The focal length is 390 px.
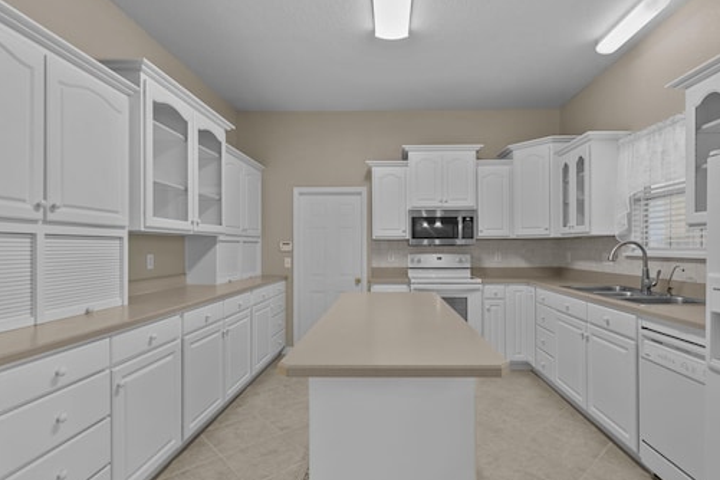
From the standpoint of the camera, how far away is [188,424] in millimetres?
2541

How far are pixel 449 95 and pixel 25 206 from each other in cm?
383

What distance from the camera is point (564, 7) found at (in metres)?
2.71

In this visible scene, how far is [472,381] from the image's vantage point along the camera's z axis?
1.31 m

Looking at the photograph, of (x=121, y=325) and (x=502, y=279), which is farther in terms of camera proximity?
(x=502, y=279)

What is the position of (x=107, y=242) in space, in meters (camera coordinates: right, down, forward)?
(-1.41, 0.01, 2.29)

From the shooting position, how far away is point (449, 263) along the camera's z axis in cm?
446

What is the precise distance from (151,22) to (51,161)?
1755mm

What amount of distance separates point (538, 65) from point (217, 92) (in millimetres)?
3356

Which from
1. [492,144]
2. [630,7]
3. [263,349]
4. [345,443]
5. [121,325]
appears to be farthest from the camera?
[492,144]

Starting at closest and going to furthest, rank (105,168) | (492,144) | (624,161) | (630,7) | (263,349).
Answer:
(105,168) < (630,7) < (624,161) < (263,349) < (492,144)

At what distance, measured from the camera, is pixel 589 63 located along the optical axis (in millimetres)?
3539

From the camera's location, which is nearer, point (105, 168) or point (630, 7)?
point (105, 168)

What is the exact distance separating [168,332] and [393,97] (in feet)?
11.0

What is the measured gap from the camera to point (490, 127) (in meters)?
4.76

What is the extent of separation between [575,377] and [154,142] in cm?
358

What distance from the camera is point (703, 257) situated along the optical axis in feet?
7.63

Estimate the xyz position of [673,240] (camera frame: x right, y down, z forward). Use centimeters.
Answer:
(219, 0, 256)

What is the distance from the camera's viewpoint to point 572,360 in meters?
3.00

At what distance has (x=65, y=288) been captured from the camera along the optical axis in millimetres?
1988

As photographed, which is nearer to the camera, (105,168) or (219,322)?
(105,168)

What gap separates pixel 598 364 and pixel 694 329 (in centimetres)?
98

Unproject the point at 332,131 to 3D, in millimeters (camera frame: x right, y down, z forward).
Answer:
(-321, -1350, 4898)
